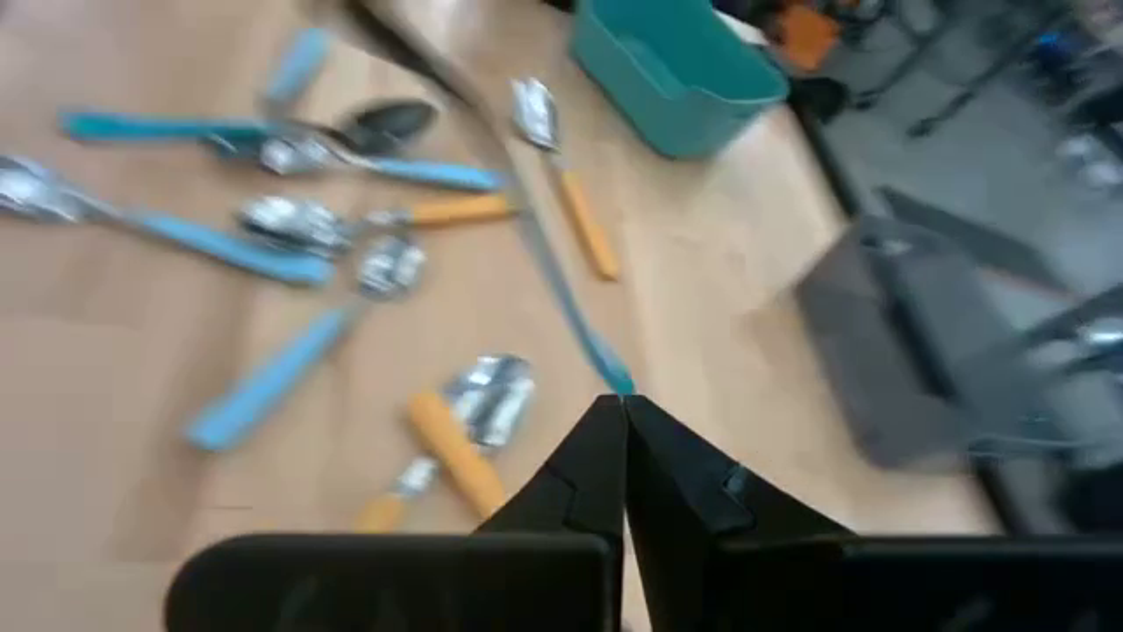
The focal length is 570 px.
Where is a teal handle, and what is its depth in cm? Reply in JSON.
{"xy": [243, 406], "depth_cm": 25.0}
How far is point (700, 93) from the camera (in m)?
0.464
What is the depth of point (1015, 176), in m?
3.804
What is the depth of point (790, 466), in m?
0.382
